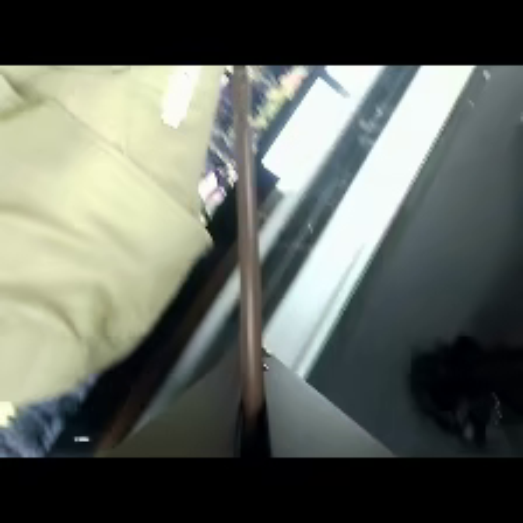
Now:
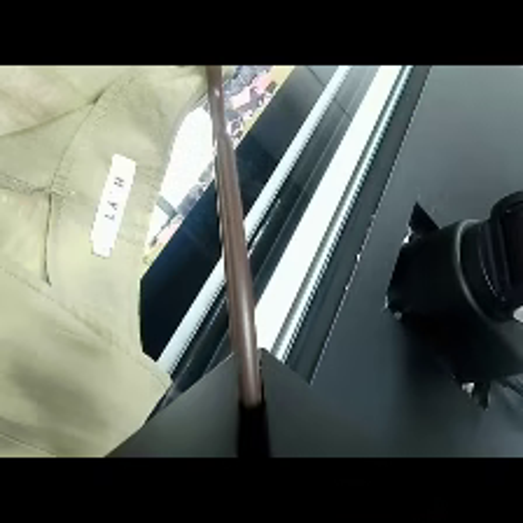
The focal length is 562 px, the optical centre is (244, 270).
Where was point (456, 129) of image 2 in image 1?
out of view
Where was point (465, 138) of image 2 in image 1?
out of view
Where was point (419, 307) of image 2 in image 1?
out of view
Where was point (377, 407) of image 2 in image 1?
[504, 212]
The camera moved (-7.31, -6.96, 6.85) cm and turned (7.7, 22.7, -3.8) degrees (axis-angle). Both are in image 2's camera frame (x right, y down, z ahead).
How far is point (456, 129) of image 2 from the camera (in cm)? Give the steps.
In image 1: out of view, so can't triangulate
Estimated depth ≈ 56.5 cm
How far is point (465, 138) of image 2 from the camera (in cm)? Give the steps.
In image 1: out of view, so can't triangulate
Estimated depth ≈ 57.1 cm
